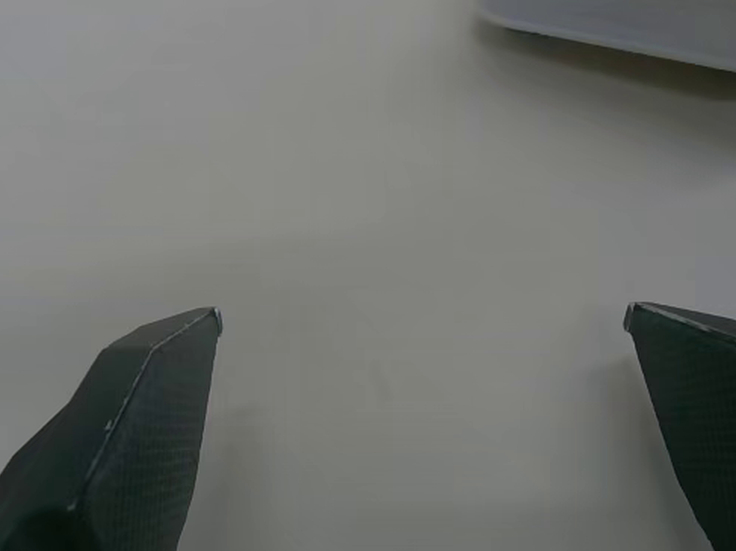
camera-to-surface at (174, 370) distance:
78 mm
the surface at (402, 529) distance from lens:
95 mm
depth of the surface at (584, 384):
104 mm
